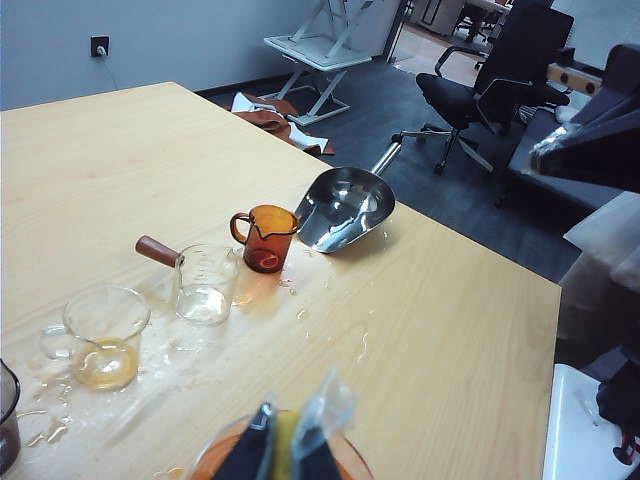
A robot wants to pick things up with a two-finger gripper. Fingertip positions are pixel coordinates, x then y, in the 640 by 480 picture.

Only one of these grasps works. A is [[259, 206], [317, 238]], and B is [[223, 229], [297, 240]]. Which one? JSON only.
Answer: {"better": "B", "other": "misses"}

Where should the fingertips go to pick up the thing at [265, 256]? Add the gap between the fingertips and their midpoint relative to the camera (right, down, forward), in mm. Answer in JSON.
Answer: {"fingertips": [[224, 224], [295, 253]], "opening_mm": 90, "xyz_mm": [-80, -3, 528]}

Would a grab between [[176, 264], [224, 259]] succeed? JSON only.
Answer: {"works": false, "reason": "finger_hits_object"}

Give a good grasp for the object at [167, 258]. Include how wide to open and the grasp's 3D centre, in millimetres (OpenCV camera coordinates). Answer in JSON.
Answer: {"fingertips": [[196, 240], [218, 277]], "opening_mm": 63, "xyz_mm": [-130, 18, 488]}

